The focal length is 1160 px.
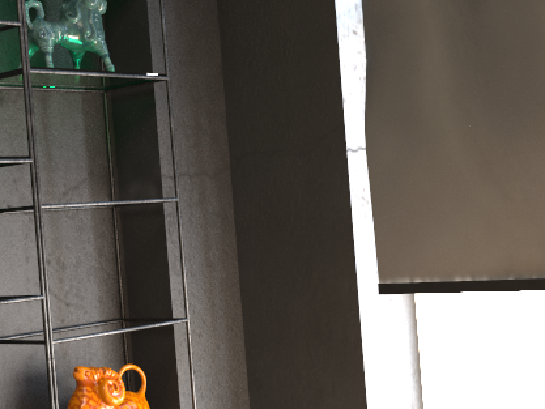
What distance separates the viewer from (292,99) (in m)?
3.34

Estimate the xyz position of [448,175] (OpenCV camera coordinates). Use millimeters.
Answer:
(454, -73, 3014)

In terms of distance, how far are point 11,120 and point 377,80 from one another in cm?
100

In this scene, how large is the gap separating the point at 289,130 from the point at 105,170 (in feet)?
1.80

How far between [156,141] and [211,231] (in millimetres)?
329

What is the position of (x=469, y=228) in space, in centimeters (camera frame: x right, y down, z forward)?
(50, 6, 299)

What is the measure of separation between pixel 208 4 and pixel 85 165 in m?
0.62

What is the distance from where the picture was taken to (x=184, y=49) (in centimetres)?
339

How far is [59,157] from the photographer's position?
323cm

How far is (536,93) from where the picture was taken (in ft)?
9.28

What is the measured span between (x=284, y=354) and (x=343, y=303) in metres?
0.27

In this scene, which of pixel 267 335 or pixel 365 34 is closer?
pixel 365 34

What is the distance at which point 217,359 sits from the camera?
134 inches

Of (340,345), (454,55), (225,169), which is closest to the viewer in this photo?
(454,55)

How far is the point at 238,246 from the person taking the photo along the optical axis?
3500mm

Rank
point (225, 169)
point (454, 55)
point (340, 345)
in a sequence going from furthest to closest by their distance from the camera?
point (225, 169)
point (340, 345)
point (454, 55)

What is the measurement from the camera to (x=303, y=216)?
3335 mm

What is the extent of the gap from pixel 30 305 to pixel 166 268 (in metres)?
0.40

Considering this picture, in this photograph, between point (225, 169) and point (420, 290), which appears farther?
point (225, 169)

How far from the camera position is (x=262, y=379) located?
136 inches

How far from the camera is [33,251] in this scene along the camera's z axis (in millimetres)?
3137

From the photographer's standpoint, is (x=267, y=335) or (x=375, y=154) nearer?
(x=375, y=154)

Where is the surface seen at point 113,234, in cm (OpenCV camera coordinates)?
(-47, 9, 337)
